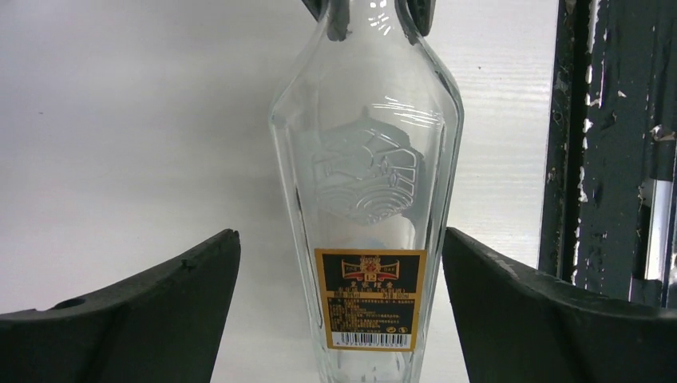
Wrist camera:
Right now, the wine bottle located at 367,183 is 0.039 metres from the gripper tips.
